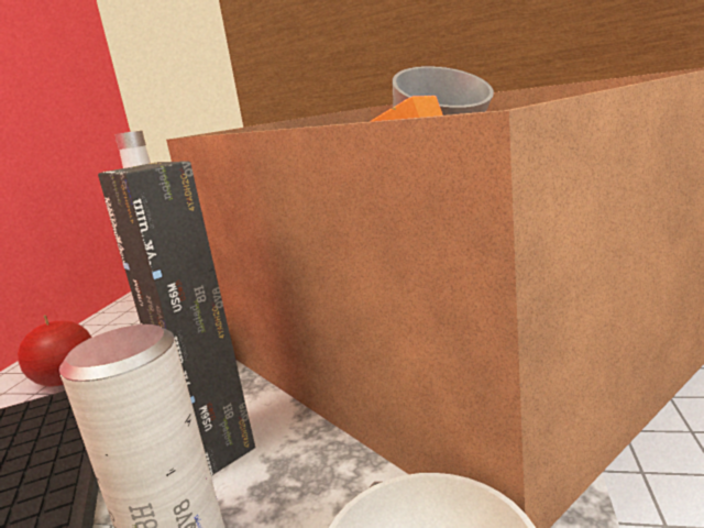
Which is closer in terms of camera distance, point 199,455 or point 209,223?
point 199,455

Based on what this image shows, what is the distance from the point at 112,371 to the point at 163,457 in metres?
0.052

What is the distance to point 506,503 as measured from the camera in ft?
0.827

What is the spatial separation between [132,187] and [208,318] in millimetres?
96

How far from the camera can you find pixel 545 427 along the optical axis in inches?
10.03

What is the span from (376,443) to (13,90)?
2.423 feet

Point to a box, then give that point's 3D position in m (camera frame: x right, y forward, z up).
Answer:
(180, 294), at (-0.107, 0.320, -0.019)

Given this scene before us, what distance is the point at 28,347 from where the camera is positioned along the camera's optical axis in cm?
48.8

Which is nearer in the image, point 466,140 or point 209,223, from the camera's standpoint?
point 466,140

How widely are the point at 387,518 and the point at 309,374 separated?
0.472ft

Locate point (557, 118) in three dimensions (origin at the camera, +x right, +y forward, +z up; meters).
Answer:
(0.087, 0.218, 0.062)

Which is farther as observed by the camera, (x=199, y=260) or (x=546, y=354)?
(x=199, y=260)

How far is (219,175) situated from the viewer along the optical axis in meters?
0.418

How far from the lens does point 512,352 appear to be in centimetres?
23.2

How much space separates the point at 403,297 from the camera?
28.1cm

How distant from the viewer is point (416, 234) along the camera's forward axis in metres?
0.258

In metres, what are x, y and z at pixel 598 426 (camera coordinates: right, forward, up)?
(0.142, 0.295, -0.093)

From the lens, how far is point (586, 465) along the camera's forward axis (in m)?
0.293
